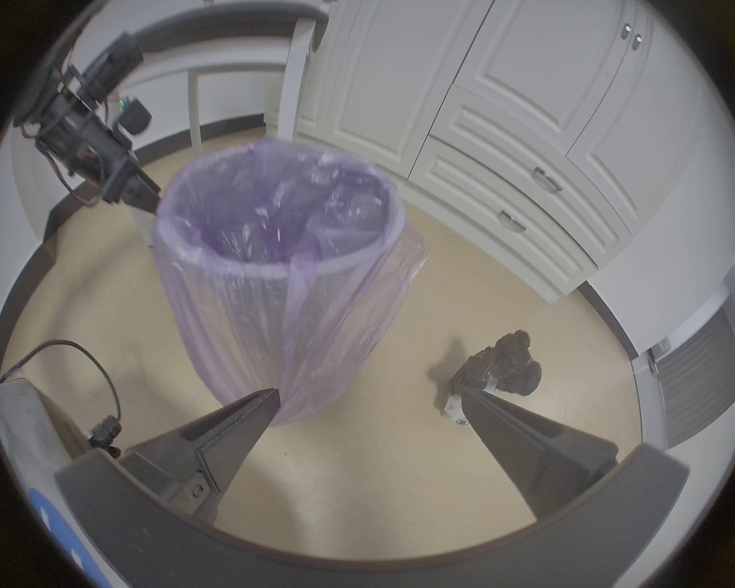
[request] Tell me the distance between the camera and the spot at pixel (x=453, y=426). No need to be exact. Spell it out.
[reply] Thirty-one centimetres
[request] Tell me how far it is between the spot at pixel (x=366, y=403) and the spot at pixel (x=453, y=426). No need to be exact. Spell it out.
[reply] Seventeen centimetres
[request] Is the spot at pixel (x=452, y=213) in excess of 50 centimetres from the lens?
[reply] Yes
[request] Looking at this photo, is the spot at pixel (x=239, y=169) or the spot at pixel (x=378, y=401) farther from where the picture was taken?
[reply] The spot at pixel (x=378, y=401)
[request] Is the spot at pixel (x=366, y=403) less than 60 centimetres away from where the picture was taken?
[reply] Yes
[request] how far between the spot at pixel (x=386, y=123) and the spot at pixel (x=452, y=213)
No need to be exact. Spell it out.
[reply] Forty-one centimetres
